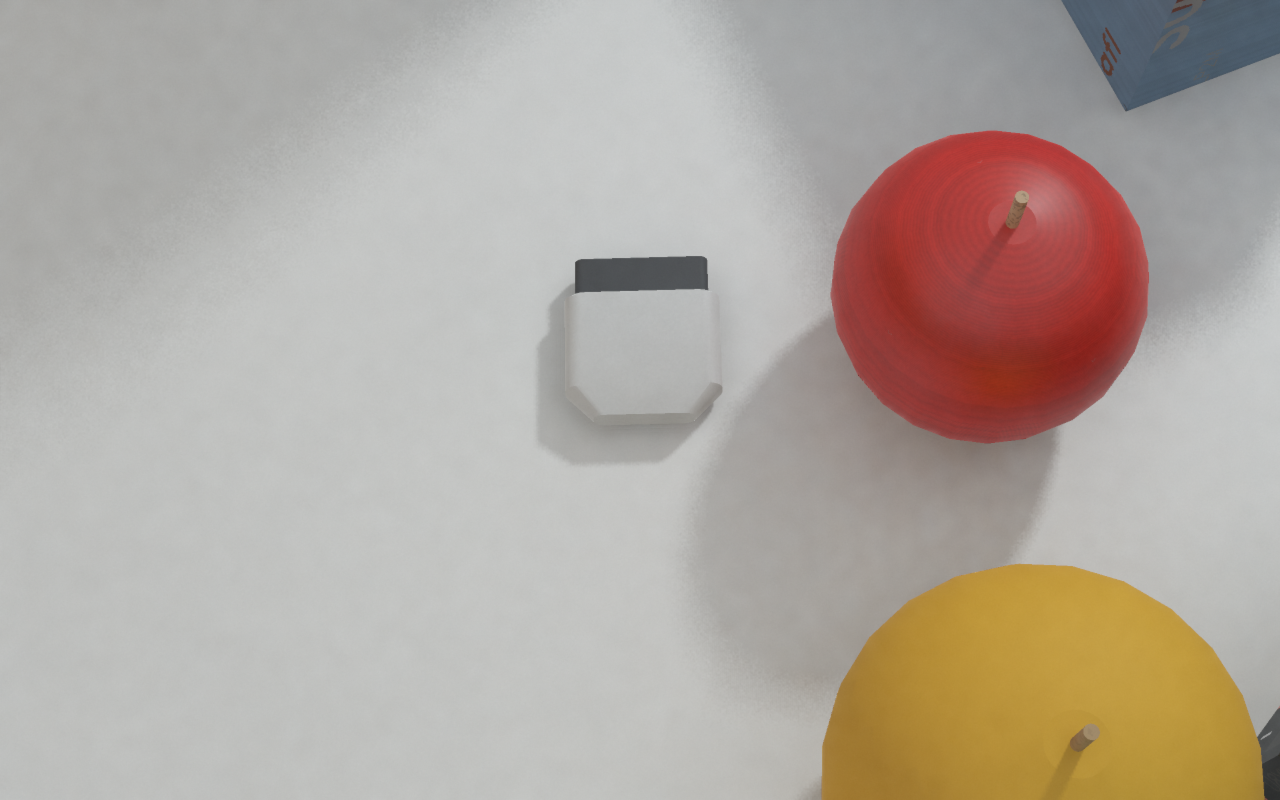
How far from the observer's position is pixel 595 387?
36.8 cm

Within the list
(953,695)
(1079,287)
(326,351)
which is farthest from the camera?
(326,351)

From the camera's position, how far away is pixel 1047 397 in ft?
1.093

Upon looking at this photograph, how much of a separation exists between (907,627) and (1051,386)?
58 millimetres

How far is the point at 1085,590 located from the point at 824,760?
0.179ft

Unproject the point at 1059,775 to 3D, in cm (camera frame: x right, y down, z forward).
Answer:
(6.6, 5.9, 27.9)

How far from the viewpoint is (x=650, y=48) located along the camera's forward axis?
0.408 metres

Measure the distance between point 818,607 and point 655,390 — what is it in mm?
55

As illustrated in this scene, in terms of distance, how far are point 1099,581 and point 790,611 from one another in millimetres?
74

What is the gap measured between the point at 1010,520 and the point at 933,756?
9.1 cm

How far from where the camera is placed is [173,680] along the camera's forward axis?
0.358 meters

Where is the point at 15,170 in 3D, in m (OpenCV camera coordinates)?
(-0.140, -0.052, 0.401)

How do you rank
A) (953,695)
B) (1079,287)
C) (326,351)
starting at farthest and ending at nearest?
(326,351) → (1079,287) → (953,695)

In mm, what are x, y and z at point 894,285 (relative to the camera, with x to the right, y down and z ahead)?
(47, -21, 333)

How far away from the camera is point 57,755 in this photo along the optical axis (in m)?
0.353

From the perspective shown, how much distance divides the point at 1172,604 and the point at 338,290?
0.614ft

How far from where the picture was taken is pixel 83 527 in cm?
37.0

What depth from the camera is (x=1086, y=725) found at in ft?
0.891

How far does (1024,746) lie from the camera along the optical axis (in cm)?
28.1

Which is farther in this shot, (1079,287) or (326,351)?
(326,351)

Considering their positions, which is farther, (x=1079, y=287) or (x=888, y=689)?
(x=1079, y=287)

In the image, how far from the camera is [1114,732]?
28.1 cm

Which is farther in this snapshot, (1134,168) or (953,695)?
(1134,168)
